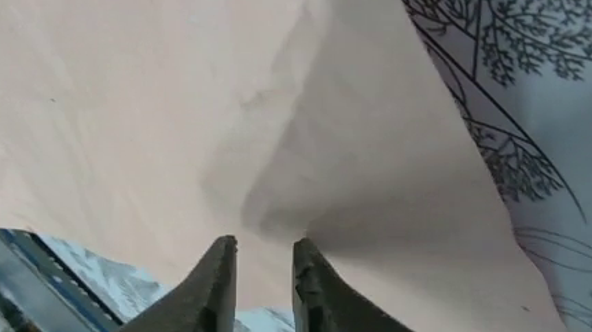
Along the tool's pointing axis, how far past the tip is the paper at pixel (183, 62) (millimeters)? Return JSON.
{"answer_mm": 42}

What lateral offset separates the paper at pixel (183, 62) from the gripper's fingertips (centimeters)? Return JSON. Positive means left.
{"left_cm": 2.2}

